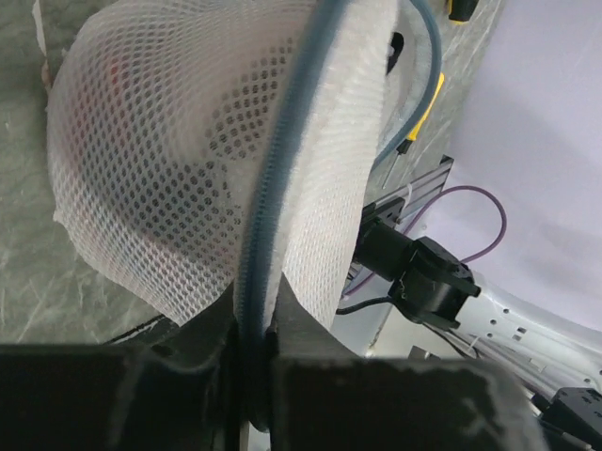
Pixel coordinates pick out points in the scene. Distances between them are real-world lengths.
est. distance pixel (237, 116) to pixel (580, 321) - 76 cm.
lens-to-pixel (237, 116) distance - 13 cm.
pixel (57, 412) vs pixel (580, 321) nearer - Pixel (57, 412).
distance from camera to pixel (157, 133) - 14 cm.
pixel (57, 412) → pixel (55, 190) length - 17 cm.
